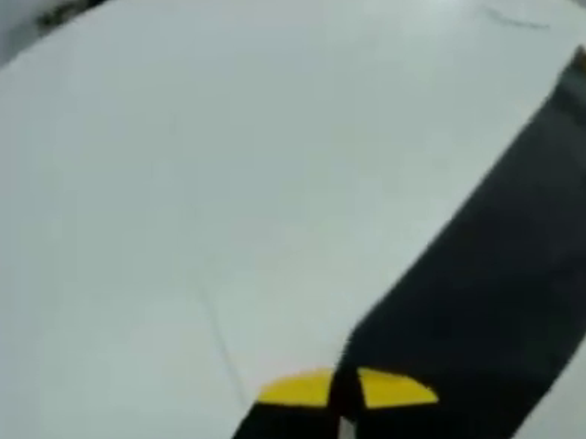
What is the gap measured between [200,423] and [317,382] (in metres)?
0.059

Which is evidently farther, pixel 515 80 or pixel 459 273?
pixel 515 80

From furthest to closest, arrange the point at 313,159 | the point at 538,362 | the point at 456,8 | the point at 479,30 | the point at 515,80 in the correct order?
the point at 456,8, the point at 479,30, the point at 515,80, the point at 313,159, the point at 538,362

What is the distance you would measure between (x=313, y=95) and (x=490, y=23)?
0.315 meters

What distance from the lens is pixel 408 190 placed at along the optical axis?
0.164m

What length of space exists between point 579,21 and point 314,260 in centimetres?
85.6

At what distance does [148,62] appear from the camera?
28.0cm

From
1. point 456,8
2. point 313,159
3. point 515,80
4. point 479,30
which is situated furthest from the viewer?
point 456,8

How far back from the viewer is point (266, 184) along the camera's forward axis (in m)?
0.174

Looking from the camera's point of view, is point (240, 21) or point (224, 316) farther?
point (240, 21)

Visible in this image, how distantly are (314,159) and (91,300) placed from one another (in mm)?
149

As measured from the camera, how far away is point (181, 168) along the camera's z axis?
0.616 ft

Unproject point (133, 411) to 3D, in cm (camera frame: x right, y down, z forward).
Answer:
(-7.6, 8.4, 11.4)

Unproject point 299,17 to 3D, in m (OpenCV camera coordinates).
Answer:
(-0.001, -0.224, 0.306)

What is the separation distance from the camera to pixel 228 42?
28.0 cm

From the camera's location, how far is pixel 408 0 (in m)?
0.341

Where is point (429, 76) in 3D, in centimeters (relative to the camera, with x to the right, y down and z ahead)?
(10.7, -11.9, 22.7)

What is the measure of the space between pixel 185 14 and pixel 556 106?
45.0cm

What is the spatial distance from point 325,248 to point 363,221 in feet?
0.079

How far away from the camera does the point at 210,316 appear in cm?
13.6

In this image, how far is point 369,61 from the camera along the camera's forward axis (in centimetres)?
24.2

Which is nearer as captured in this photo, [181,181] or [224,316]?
[224,316]

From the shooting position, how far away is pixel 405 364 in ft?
0.379
